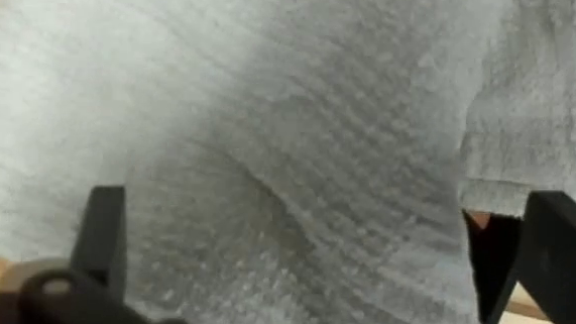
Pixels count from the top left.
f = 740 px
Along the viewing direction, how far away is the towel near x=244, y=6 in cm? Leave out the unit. 16.4
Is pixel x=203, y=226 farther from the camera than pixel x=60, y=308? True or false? true
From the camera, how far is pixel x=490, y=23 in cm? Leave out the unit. 17.3
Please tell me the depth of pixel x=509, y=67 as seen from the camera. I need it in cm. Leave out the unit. 18.1
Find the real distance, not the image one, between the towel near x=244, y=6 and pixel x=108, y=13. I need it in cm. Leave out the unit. 3.2
